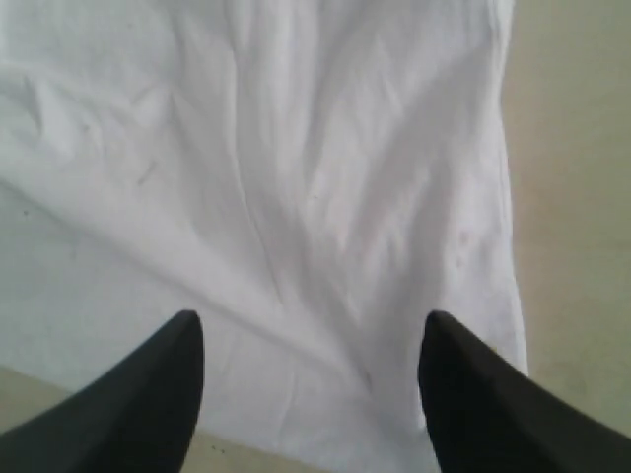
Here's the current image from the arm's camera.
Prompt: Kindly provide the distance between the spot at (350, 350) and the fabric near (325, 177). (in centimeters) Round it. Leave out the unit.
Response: 8

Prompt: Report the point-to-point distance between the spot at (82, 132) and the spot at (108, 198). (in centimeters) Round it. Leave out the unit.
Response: 4

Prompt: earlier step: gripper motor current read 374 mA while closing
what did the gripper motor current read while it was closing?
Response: It read 374 mA.

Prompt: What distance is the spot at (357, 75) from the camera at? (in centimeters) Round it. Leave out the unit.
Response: 21

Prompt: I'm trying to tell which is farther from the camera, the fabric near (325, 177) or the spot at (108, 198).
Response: spot at (108, 198)

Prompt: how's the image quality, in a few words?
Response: soft and a bit blurry

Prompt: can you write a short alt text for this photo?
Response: A wrinkled white cloth lies on a tan surface below two dark gripper fingers.

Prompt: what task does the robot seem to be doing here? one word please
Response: folding

